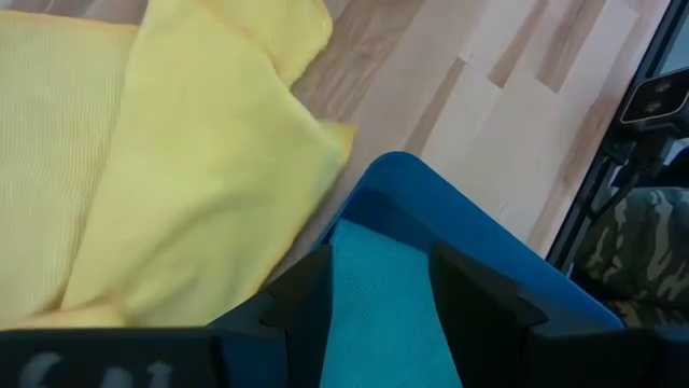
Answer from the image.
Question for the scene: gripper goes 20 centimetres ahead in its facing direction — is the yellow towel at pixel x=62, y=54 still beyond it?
no
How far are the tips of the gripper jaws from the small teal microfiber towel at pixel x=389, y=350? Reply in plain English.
About 15.0 centimetres from the small teal microfiber towel at pixel x=389, y=350.
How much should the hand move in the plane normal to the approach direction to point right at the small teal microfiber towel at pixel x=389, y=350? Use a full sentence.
It's 1.7 centimetres right and 12.1 centimetres down in the gripper's frame.
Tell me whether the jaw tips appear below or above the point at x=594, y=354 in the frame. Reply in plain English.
The jaw tips appear above the point at x=594, y=354 in the frame.
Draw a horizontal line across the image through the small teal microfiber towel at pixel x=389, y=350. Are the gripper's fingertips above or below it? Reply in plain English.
The gripper's fingertips appear above the small teal microfiber towel at pixel x=389, y=350 in the image.
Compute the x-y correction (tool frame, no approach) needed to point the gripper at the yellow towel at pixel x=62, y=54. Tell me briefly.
Shift it 18.4 centimetres left and 6.6 centimetres up.
